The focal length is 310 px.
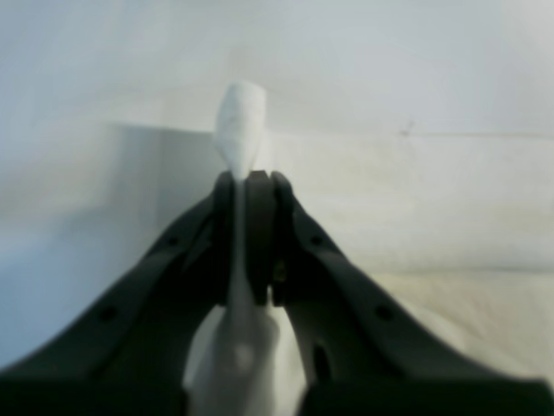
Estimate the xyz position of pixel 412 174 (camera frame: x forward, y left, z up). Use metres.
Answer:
(0.159, -0.065, 0.016)

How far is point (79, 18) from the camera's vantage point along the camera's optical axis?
5.58 inches

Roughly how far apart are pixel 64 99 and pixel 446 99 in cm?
19.2

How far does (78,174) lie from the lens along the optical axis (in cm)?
12.6

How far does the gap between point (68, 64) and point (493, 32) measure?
23.8 cm

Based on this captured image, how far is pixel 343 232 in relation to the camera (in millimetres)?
146

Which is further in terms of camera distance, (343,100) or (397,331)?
(343,100)

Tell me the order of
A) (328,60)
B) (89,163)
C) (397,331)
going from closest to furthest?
(397,331), (89,163), (328,60)

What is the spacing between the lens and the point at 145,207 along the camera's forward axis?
0.130 meters

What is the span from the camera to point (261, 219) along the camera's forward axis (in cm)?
9.6

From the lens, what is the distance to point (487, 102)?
0.607ft

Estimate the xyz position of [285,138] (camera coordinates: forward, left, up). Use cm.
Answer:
(15.0, -0.4, 3.3)

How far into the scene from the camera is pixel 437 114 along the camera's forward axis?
174 millimetres

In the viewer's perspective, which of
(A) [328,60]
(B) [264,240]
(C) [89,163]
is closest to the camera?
(B) [264,240]

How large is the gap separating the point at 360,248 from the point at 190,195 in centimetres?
8.0

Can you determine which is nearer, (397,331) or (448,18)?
(397,331)

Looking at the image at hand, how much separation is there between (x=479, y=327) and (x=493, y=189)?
0.068m

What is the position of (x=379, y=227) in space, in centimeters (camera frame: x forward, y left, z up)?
(15.1, -4.7, -0.9)

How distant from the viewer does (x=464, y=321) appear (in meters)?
0.154

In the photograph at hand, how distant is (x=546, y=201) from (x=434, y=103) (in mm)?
76

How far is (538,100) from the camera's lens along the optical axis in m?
0.195

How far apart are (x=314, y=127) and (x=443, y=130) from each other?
71 mm

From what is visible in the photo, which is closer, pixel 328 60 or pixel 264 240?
pixel 264 240
